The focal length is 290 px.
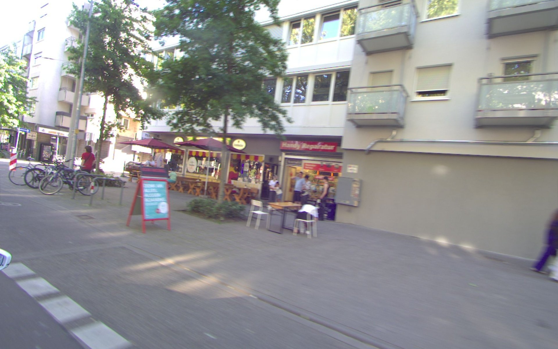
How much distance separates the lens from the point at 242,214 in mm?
10774

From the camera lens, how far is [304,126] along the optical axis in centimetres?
1288

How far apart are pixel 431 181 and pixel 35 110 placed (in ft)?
132

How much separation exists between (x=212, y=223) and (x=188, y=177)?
1126 centimetres

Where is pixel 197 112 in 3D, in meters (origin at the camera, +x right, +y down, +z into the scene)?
(-2.91, -2.35, 10.02)

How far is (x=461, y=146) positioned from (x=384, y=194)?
9.53 feet

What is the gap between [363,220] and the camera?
11.1m

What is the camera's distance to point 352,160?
11.6m

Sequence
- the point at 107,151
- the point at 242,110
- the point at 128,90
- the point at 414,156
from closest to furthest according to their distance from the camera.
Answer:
the point at 242,110, the point at 414,156, the point at 128,90, the point at 107,151

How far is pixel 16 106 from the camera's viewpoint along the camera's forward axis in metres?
27.4

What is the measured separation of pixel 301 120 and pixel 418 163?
17.2ft

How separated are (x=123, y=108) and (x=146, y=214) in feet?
29.6

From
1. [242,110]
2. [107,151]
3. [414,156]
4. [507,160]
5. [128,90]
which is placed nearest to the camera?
[242,110]

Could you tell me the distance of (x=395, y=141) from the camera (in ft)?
34.1

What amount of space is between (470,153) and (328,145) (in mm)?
5400

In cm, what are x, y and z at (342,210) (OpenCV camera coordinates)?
(252, 110, 1165)

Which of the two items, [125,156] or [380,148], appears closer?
[380,148]

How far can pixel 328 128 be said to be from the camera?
12.2m

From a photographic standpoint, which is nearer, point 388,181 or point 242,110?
point 242,110

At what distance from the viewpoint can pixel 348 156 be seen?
11659 mm

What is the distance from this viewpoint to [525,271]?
7.12 meters

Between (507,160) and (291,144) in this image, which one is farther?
(291,144)

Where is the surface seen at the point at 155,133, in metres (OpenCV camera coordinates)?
(-8.66, -3.27, 19.93)
